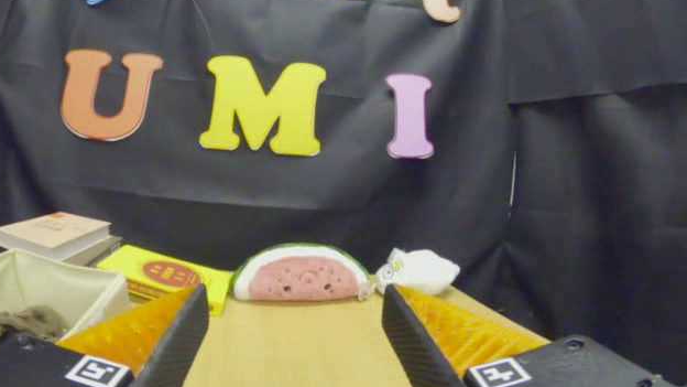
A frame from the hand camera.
- Please verify whether the lens is less than 0.6 metres from the small white plush seen at (420, 270).
- No
- Compute the depth of the watermelon-slice plush seen at (301, 273) in camera coordinates. A rough figure will do. Reply in plain English.
- The distance between the lens and the watermelon-slice plush seen at (301, 273) is 0.73 metres.
- depth of the flat yellow box seen at (163, 273)
A rough figure will do. Reply in plain English.
- The range from the camera to the flat yellow box seen at (163, 273) is 0.65 metres.
- Under 1 metre from the camera, the spot at (220, 302)?
- Yes
- If you stretched a string from the small white plush seen at (420, 270) straight to the watermelon-slice plush seen at (301, 273), how long would it be? A rough figure will do. Reply in plain English.
- The small white plush seen at (420, 270) and the watermelon-slice plush seen at (301, 273) sit about 0.26 metres from each other.
